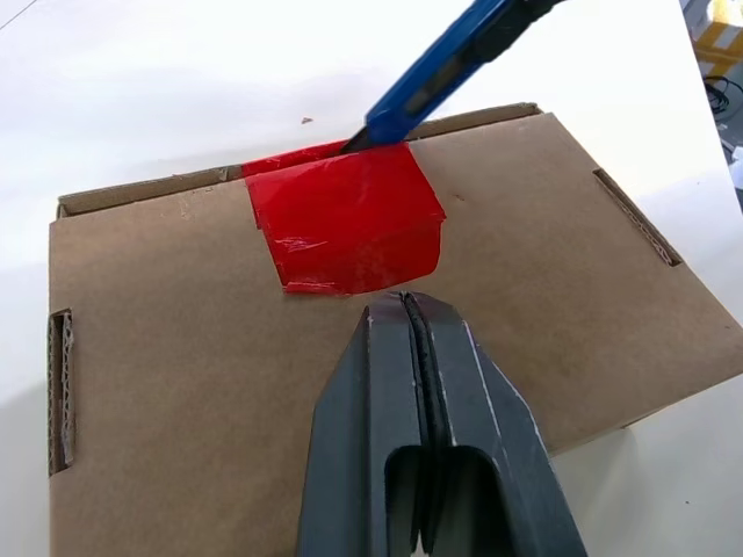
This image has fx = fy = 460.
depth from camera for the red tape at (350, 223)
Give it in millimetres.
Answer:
121
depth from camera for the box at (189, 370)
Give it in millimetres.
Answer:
97
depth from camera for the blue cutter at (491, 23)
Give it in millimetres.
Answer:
105
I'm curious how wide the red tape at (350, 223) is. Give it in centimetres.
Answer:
4.7
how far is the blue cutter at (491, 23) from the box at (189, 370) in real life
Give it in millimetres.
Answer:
103
